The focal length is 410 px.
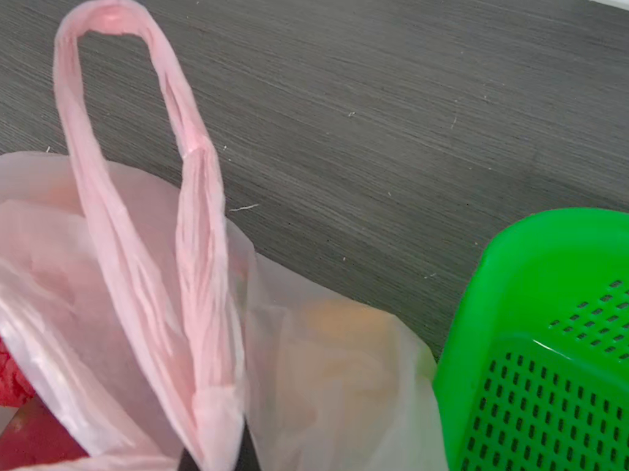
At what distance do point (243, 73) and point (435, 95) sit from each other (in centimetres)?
17.2

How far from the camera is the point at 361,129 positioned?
36.2cm

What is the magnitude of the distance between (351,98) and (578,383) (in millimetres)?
242

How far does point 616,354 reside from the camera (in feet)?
0.954

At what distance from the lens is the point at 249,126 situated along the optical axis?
0.352 meters

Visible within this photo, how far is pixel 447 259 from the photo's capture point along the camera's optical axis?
0.327 m

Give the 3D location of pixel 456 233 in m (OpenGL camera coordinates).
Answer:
(0.099, 0.003, -0.335)

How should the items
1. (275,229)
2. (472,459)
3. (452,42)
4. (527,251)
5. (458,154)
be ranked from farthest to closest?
1. (452,42)
2. (458,154)
3. (275,229)
4. (472,459)
5. (527,251)

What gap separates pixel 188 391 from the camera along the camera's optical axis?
0.270 ft

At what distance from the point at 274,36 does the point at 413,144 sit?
166mm

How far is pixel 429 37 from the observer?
40.7 centimetres

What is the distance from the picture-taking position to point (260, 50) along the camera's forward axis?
385 mm

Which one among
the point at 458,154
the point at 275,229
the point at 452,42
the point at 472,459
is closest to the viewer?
the point at 472,459

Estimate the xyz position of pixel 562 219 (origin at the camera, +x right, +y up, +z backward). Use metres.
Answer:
(0.117, 0.009, -0.235)

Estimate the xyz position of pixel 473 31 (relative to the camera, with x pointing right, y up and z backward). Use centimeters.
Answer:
(14.5, 18.2, -41.4)

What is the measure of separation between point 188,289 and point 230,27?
375 millimetres

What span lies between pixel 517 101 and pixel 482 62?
46 millimetres

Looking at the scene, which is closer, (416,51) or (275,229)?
(275,229)

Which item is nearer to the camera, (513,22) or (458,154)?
(458,154)

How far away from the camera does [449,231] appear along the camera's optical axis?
33.5 cm

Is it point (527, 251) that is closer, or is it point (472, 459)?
point (527, 251)

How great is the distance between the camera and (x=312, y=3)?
1.356ft

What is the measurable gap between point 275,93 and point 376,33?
11.9cm
